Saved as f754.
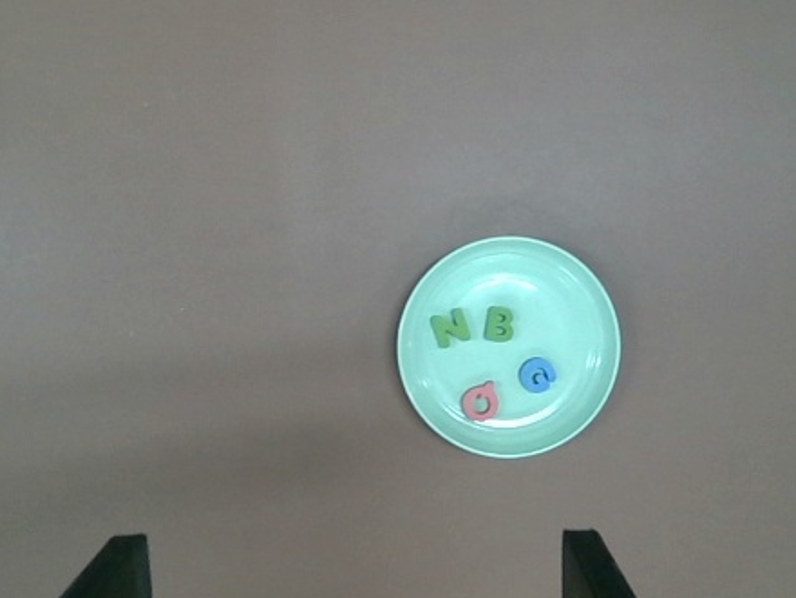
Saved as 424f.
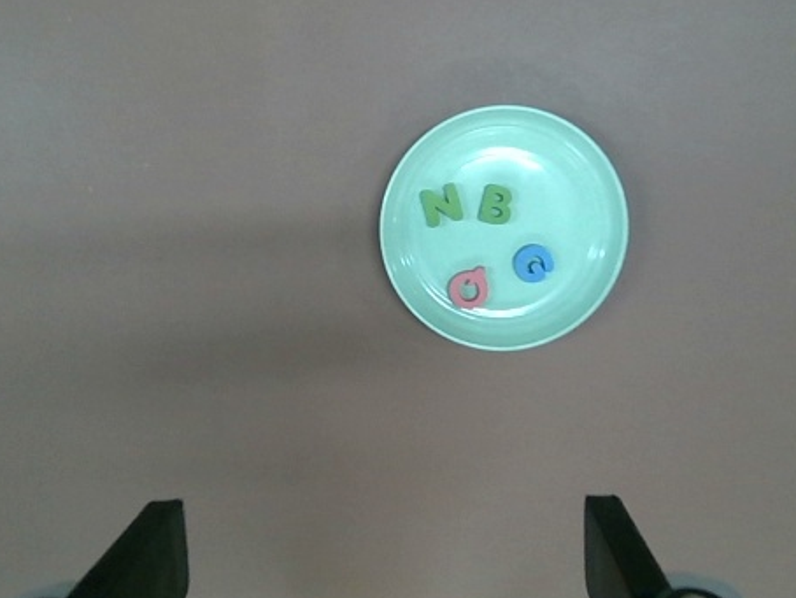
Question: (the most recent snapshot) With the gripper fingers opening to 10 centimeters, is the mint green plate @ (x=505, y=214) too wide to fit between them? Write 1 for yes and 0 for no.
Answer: 1

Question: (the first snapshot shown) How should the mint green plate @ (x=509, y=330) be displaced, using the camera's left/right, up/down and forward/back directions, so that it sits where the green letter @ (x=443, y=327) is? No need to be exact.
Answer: 6 centimeters left, 0 centimeters up and 0 centimeters forward

